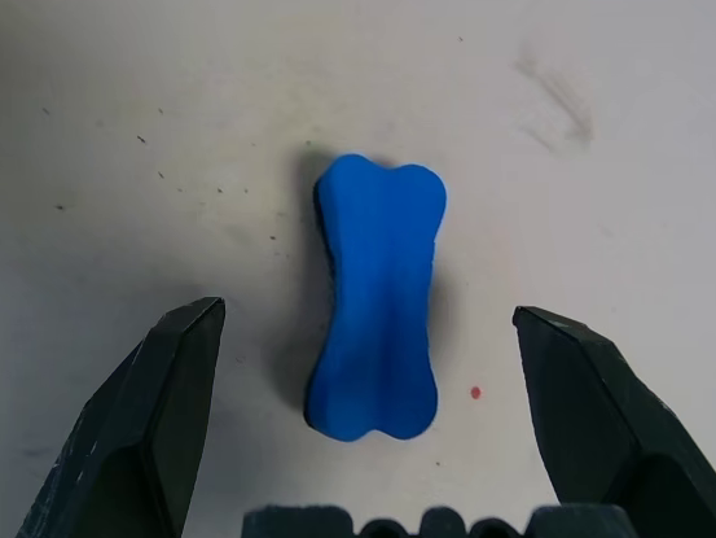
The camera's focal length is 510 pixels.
Prompt: Distance, the point at (188, 86) to the point at (504, 380)?
Options: 9.0 in | 4.5 in
Response: 4.5 in

Prompt: Distance, the point at (442, 377) to the small blue bone-shaped eraser at (380, 314)?
Options: 1.1 in | 2.2 in | 0.3 in | 0.6 in
Response: 1.1 in

Prompt: Distance, the point at (493, 65) to the point at (374, 419)?
Options: 4.2 in | 2.5 in
Response: 4.2 in

